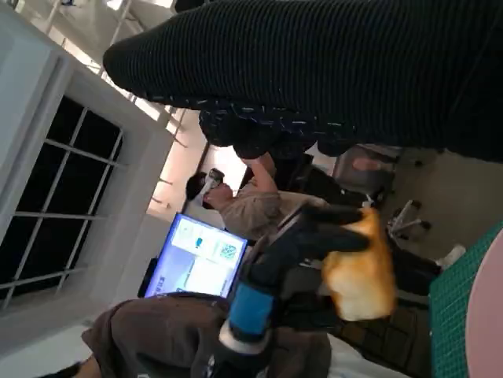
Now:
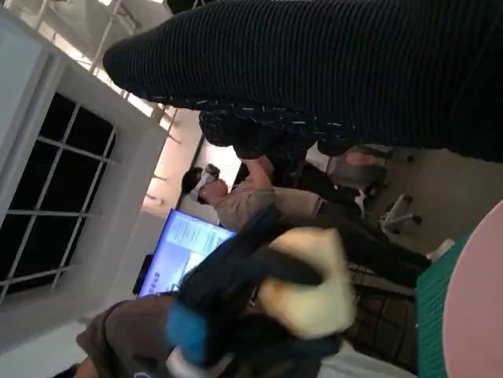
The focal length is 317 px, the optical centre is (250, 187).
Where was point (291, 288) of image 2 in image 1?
moved
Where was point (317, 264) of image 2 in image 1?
moved
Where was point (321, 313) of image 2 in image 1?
moved
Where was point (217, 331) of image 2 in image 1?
moved
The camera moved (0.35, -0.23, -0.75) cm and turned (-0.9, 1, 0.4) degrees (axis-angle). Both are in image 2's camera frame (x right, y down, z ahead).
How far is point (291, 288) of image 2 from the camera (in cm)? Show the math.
In image 1: it moved, so can't triangulate
Depth by eye ≈ 20.1 cm
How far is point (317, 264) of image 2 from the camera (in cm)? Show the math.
In image 1: it moved, so can't triangulate
Depth by eye ≈ 19.9 cm
